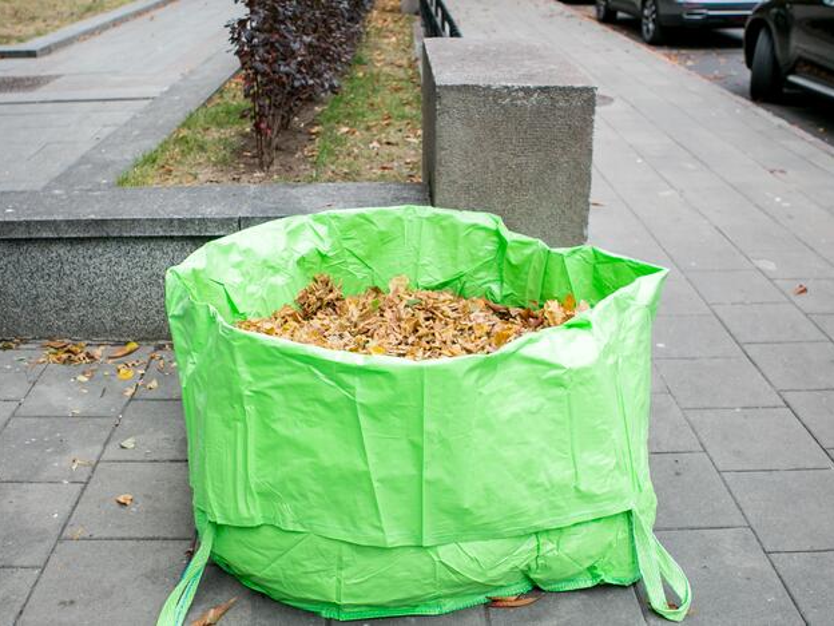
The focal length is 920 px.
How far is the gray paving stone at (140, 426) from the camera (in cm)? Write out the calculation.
Endpoints: (107, 447), (186, 447)
Real size ≈ 33.4 cm
Size in the image = 186 - 107 = 79 px
Distance from the camera = focal length * real size / size in the image = 920 * 33.4 / 79 = 389.0 cm
